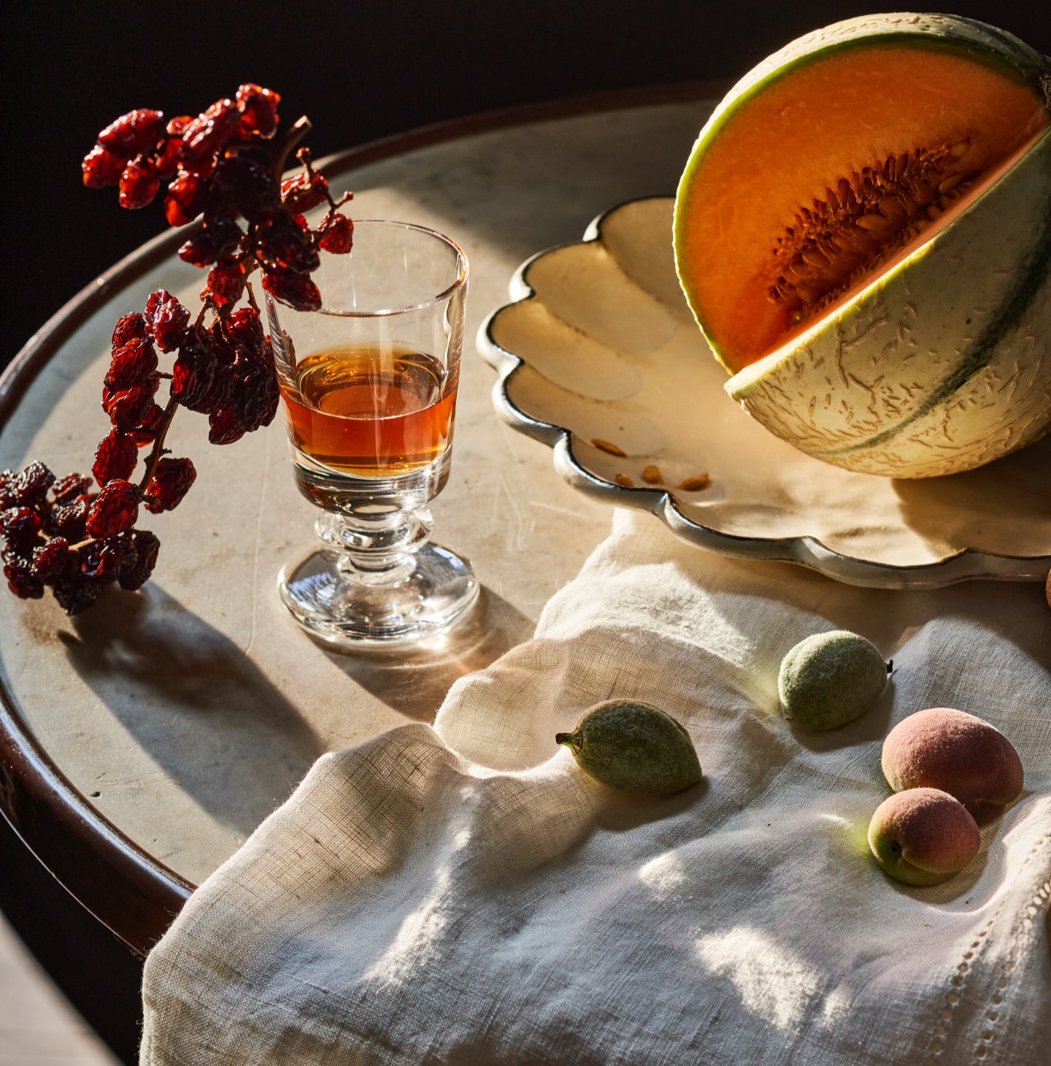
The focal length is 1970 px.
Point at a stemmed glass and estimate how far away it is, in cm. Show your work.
Position in the image: (375, 435)
Opposite edges: (372, 643), (382, 220)
Size in the image = √((382 − 372)² + (643 − 220)²) = 423 px
Actual size ≈ 12.0 cm
Distance from the camera = focal length × actual size / size in the image = 1970 × 12.0 / 423 = 55.9 cm
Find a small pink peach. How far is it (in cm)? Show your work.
Position in the image: (923, 836)
Opposite edges: (868, 831), (981, 840)
Size in the image = √((981 − 868)² + (840 − 831)²) = 113 px
Actual size ≈ 2.7 cm
Distance from the camera = focal length × actual size / size in the image = 1970 × 2.7 / 113 = 47.1 cm
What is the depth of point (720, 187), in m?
0.606
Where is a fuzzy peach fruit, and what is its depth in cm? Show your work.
Position in the image: (954, 759)
Opposite edges: (887, 736), (1021, 783)
Size in the image = √((1021 − 887)² + (783 − 736)²) = 142 px
Actual size ≈ 3.6 cm
Distance from the camera = focal length × actual size / size in the image = 1970 × 3.6 / 142 = 49.9 cm
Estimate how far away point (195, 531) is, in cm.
61.7
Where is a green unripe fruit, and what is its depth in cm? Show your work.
Position in the image: (633, 748)
Opposite edges: (555, 734), (699, 769)
Size in the image = √((699 − 555)² + (769 − 734)²) = 148 px
Actual size ≈ 3.8 cm
Distance from the camera = focal length × actual size / size in the image = 1970 × 3.8 / 148 = 50.6 cm
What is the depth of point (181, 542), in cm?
61.2
